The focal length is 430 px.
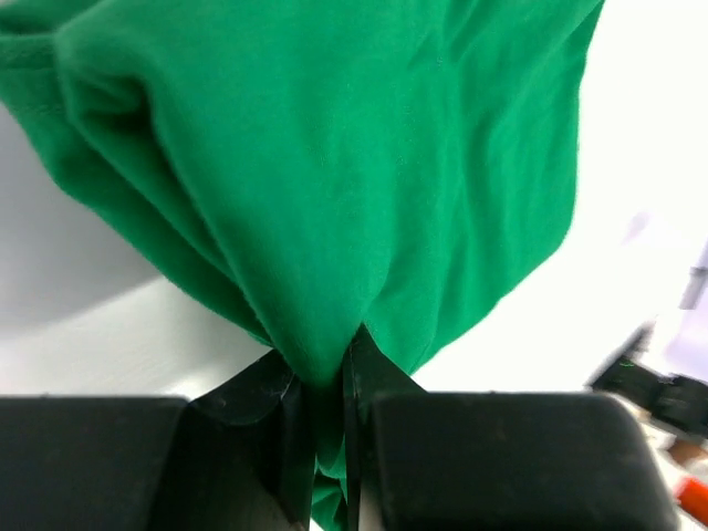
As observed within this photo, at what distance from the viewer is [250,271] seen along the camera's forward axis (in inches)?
4.45

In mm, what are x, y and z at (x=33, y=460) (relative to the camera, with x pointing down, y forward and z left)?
(14, 31, 23)

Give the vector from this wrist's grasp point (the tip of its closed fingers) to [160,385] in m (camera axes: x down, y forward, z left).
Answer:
(0.028, 0.023, 0.070)

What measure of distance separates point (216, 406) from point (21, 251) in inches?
3.71

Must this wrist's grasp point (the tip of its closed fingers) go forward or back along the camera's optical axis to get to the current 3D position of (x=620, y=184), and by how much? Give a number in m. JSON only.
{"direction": "forward", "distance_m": 0.246}

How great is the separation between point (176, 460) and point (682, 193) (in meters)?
0.654

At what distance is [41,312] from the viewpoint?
0.439 ft

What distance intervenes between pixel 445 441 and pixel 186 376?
167 millimetres

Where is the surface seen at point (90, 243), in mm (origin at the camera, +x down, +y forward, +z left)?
(-9, 135, 81)

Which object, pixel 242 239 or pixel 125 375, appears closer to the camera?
pixel 242 239

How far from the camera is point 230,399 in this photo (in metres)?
0.075

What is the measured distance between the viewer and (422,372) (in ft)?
0.996

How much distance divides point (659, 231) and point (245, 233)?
59.3 cm

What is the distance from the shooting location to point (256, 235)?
11.3cm

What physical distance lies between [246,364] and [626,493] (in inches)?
7.16

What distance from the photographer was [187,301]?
0.539 ft

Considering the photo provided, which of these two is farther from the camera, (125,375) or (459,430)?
(125,375)

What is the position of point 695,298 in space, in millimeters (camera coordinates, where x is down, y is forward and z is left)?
(50, 842, -682)

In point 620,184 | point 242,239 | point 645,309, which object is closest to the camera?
point 242,239

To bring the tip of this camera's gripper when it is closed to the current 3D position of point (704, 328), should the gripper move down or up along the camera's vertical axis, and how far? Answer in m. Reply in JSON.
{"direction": "down", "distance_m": 0.094}

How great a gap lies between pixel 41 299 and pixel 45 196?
0.108 ft

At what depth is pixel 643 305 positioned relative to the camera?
642 millimetres

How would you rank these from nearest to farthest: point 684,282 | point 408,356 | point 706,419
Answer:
point 408,356 < point 706,419 < point 684,282

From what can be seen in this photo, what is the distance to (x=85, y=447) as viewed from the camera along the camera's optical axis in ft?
0.104

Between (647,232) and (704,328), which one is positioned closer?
(647,232)

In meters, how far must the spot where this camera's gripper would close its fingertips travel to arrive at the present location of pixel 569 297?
0.355

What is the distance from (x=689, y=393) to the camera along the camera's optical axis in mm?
607
